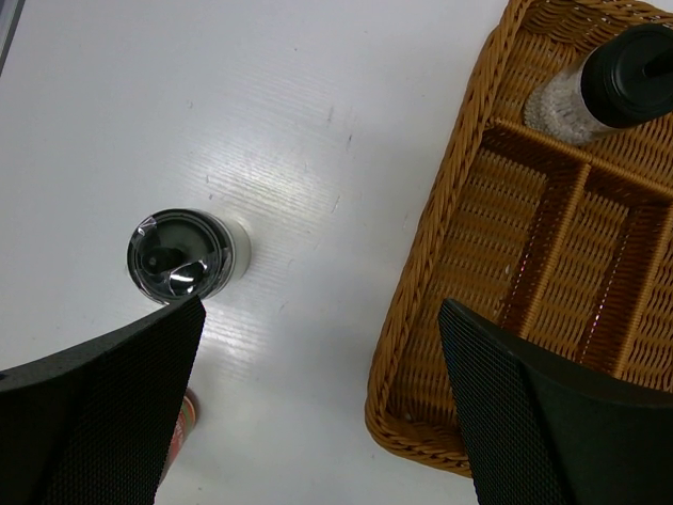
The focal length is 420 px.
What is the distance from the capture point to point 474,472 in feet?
0.36

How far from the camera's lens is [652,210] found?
0.35 metres

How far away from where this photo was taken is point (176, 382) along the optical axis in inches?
4.94

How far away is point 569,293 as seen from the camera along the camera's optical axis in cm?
38.4

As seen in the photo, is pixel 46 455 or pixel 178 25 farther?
pixel 178 25

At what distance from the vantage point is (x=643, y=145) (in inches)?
15.08

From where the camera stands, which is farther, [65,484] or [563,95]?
[563,95]

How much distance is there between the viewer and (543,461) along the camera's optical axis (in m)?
0.07

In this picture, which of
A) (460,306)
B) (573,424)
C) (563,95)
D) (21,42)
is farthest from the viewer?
(21,42)

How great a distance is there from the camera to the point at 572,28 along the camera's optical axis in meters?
0.35

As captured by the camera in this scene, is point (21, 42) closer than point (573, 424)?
No

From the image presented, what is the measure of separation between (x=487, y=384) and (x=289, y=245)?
28.3cm

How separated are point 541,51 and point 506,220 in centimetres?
15.4

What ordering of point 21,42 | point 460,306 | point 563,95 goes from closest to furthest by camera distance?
point 460,306 < point 563,95 < point 21,42

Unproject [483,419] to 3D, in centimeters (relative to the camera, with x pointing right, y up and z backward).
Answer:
(3.7, -4.2, -10.4)

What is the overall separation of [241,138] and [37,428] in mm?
325

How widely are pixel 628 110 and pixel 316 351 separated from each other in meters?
0.30

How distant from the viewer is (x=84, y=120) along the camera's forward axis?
1.168 feet

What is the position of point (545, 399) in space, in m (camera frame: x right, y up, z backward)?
(0.037, -0.026, -0.073)

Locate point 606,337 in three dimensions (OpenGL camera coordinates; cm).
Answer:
(23.4, -7.4, -35.8)

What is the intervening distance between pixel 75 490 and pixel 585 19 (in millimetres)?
437

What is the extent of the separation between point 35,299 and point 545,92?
46.6cm

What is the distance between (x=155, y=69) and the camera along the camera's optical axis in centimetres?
35.8
